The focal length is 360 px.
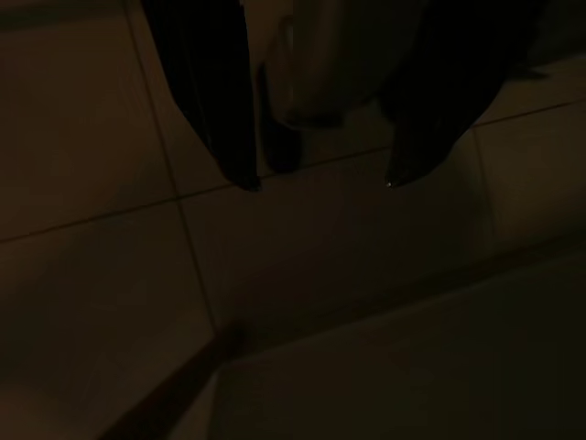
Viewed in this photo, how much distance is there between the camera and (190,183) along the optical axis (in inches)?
24.81

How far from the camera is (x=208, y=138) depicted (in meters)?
0.088

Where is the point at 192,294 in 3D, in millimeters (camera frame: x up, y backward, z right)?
(-122, -646, -178)

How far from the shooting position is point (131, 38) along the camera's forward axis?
59.3 cm

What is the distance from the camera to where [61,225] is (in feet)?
2.022

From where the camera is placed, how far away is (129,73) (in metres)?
0.599

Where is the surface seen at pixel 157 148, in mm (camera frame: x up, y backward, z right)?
(133, -618, -229)

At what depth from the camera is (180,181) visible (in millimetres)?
628

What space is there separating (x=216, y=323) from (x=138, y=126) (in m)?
0.368

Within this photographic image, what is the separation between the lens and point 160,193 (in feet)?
2.055

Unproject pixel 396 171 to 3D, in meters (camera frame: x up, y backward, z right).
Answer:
(0.015, -0.103, 0.030)

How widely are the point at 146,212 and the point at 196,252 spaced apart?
0.362 feet

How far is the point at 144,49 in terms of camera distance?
597 millimetres

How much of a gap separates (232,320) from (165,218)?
217 millimetres

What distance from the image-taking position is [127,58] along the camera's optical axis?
59.6 cm
